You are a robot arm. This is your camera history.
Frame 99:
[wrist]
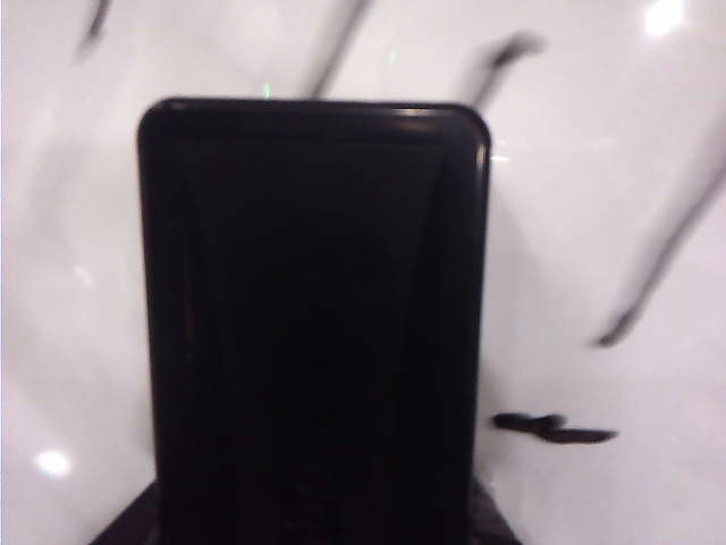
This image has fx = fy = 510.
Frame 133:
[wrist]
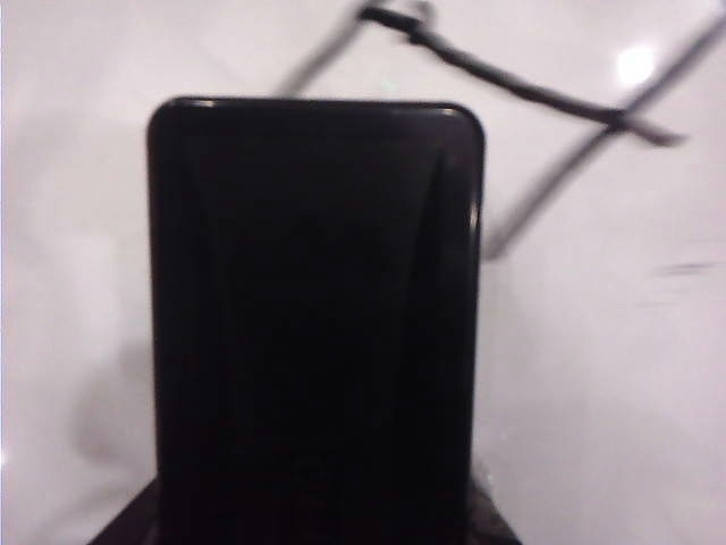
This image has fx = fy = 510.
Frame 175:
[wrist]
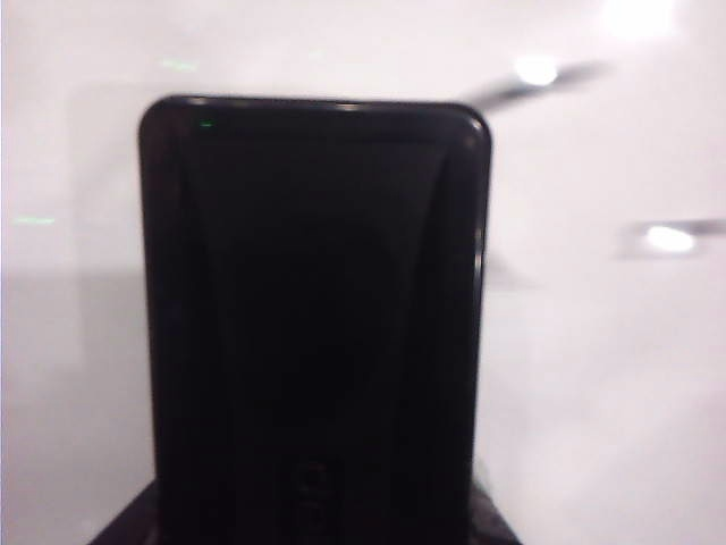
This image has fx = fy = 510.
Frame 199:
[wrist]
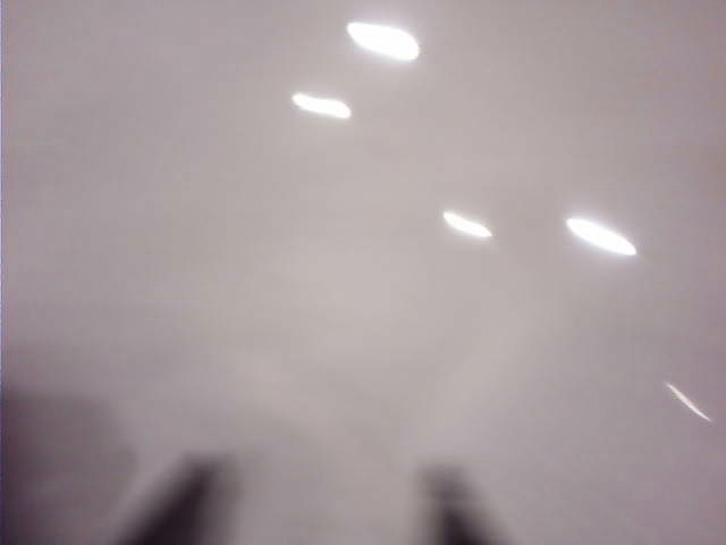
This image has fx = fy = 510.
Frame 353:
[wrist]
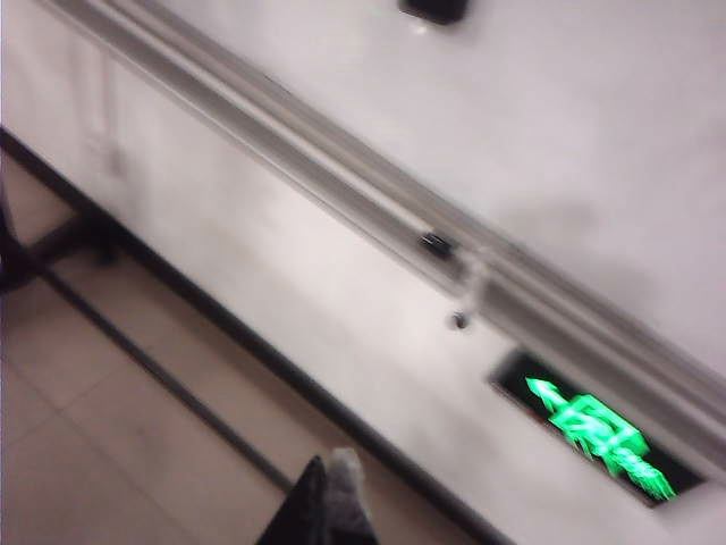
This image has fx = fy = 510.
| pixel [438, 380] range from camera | 113.5 centimetres |
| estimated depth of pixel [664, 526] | 99.7 centimetres |
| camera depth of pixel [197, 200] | 128.1 centimetres |
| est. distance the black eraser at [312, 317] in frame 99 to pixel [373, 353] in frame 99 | 1.1 centimetres |
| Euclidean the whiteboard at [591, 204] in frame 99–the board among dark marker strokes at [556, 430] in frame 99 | 4.8 centimetres |
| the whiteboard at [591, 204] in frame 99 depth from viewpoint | 10.0 centimetres |
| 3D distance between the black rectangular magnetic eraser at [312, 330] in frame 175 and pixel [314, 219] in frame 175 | 1.7 centimetres |
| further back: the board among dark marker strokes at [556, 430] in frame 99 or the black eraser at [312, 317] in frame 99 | the board among dark marker strokes |
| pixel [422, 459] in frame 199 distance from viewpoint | 23.2 centimetres |
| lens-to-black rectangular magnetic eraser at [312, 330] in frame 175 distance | 7.8 centimetres |
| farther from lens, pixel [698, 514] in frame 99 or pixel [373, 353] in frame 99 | pixel [698, 514] in frame 99 |
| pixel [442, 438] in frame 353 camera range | 122.9 centimetres |
